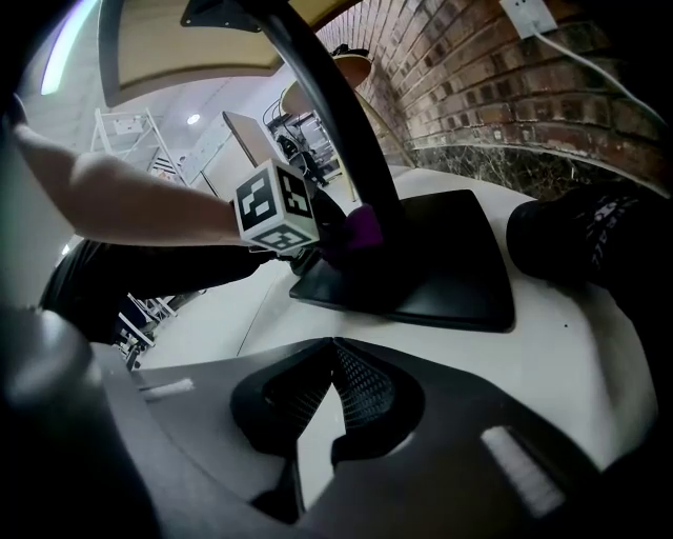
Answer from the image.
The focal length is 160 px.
From the camera, how far is the leg at (337, 116)? Give it in m.
Answer:
0.204 metres
The spot at pixel (212, 143) and the plate at (421, 279): distance? Give it in m.
Answer:
2.976 metres
Estimate how far the spot at pixel (449, 285) lies from the cloth at (364, 225) in the physical scene. Give it in m.
Answer:
0.163 metres
Please report the distance between the lens and the cloth at (364, 225). Give it in m.
Answer:
0.268 metres
